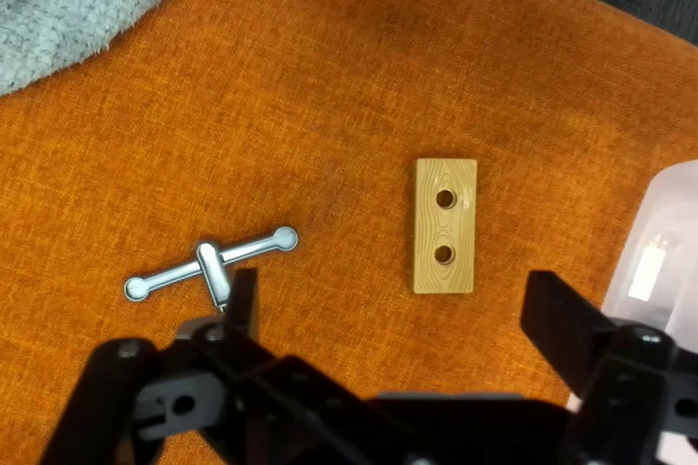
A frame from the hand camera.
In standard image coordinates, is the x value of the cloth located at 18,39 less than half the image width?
yes

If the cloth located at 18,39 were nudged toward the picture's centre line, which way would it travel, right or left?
right

